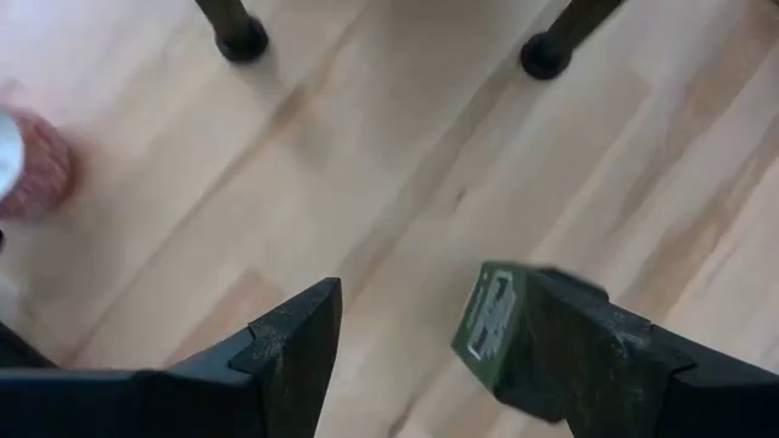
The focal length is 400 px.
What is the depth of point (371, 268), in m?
0.230
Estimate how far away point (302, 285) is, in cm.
22.7
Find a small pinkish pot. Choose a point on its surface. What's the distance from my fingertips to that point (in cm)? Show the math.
Where the fingertips would meet: pixel (428, 291), depth ≈ 11.0 cm
Small pinkish pot: pixel (37, 166), depth ≈ 19.6 cm
Forward = object depth - fingertip depth = 19.6 - 11.0 = 8.6 cm
Right of the fingertips ≈ -18.8 cm
Down from the fingertips ≈ -4.7 cm
Distance = √(forward² + right² + down²) = √(8.6² + (-18.8)² + (-4.7)²) = 21.2 cm
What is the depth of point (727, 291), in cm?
24.3
